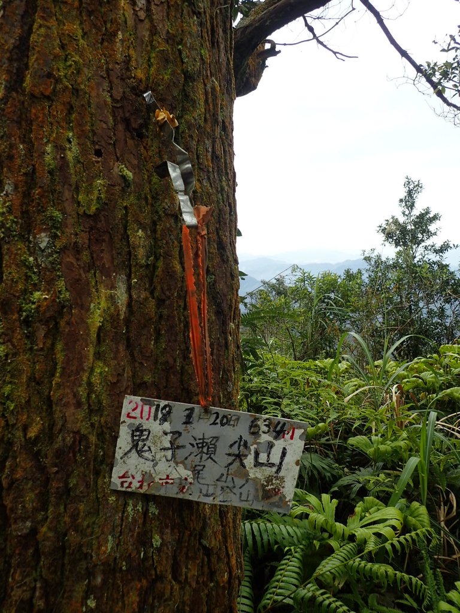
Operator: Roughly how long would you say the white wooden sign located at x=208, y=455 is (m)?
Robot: 0.34 metres.
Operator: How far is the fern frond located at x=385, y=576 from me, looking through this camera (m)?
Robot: 1.43 metres.
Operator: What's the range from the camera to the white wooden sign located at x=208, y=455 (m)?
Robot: 1.04 metres.
